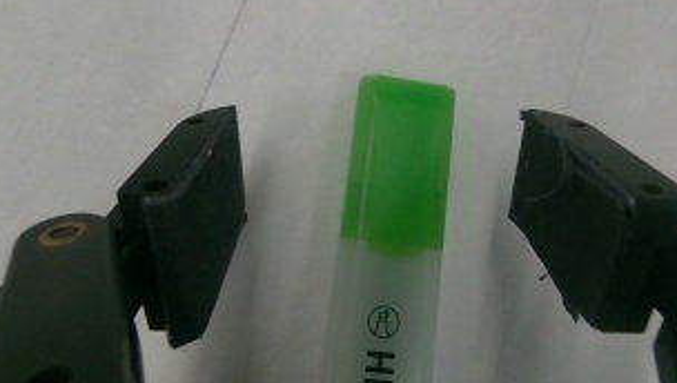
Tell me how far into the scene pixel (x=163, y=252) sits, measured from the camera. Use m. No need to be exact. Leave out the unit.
0.08
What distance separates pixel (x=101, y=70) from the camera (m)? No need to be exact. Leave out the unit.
0.12
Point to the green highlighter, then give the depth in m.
(x=393, y=290), 0.10 m
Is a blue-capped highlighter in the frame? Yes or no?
No
